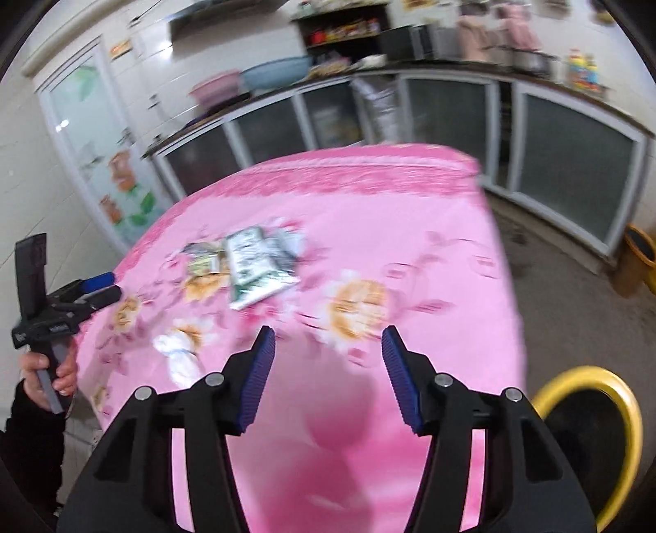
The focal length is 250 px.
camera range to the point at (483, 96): 30.9 in.
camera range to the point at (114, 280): 10.3 in.
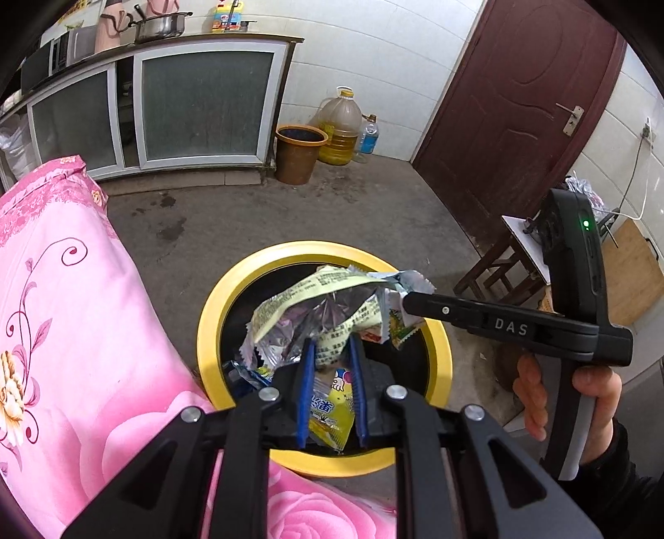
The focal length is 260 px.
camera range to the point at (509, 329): 4.4 in.
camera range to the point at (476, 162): 49.5 in.
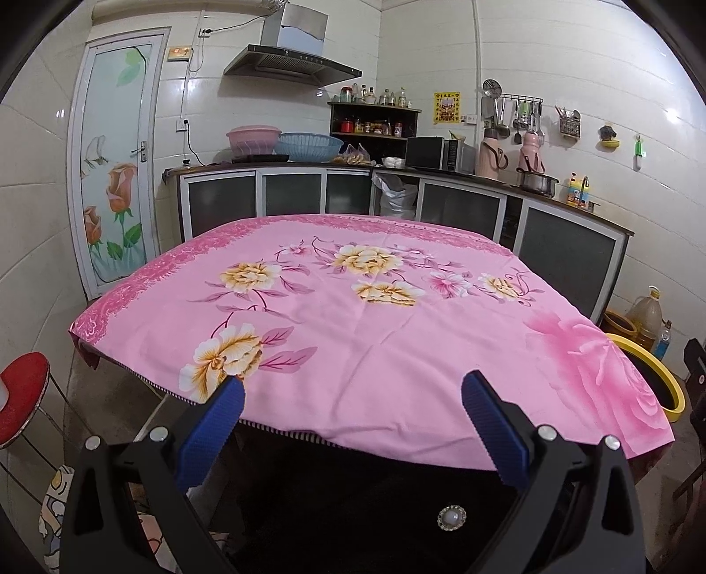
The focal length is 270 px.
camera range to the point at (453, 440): 6.4 in.
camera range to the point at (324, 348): 9.4 in.
